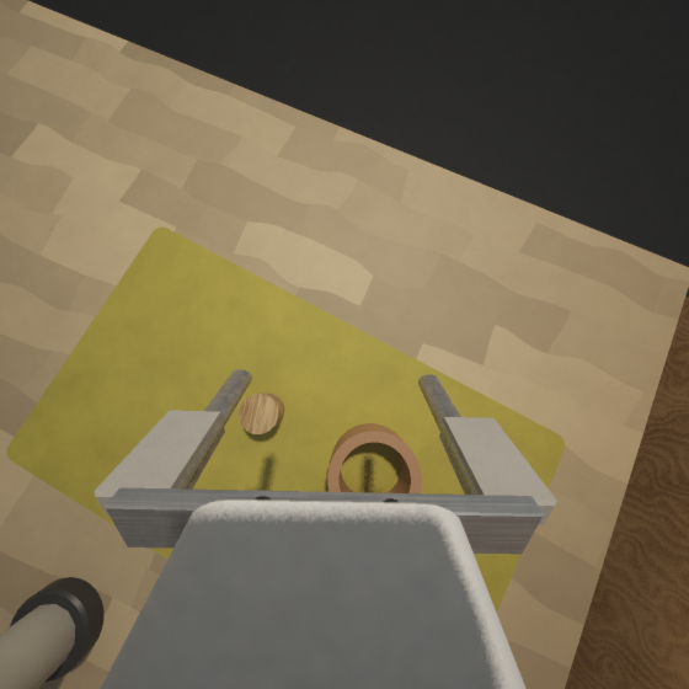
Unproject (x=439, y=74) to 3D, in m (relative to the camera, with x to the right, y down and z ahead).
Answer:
(0.482, -1.366, 1.310)

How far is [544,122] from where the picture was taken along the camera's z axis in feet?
4.17

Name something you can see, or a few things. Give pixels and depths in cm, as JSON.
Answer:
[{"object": "cylinder", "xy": [261, 412], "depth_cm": 29.9}]

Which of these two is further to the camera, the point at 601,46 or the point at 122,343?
the point at 601,46

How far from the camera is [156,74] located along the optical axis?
398 millimetres

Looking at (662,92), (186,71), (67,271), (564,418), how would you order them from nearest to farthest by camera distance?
(564,418) → (67,271) → (186,71) → (662,92)

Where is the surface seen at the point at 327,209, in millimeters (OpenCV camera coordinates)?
(-24, -191, 367)

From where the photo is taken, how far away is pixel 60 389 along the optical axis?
0.34 meters

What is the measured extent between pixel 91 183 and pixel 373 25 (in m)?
1.81

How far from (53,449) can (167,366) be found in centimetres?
17.2

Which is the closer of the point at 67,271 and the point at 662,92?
the point at 67,271

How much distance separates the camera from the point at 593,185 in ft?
4.02

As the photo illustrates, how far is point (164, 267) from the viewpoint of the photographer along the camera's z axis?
0.36 metres

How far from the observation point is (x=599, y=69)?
1307mm

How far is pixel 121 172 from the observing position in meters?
0.38

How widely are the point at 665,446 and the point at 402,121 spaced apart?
155.3 cm

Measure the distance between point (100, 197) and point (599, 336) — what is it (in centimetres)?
71.5

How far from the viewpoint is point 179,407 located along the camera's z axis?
0.33 meters
